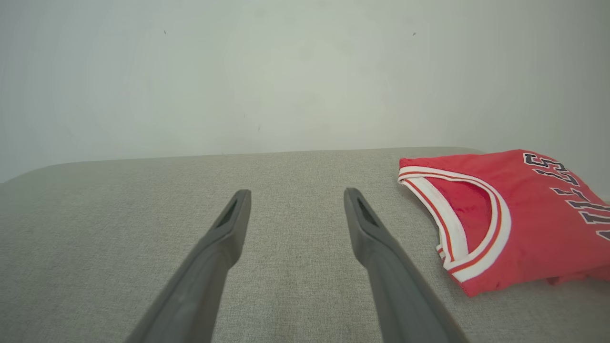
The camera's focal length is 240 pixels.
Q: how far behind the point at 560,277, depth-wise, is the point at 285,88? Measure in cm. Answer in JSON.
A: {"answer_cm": 40.7}
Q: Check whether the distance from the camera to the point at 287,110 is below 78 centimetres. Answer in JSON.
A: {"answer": true}
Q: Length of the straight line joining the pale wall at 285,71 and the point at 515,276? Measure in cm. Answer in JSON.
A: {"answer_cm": 56.9}
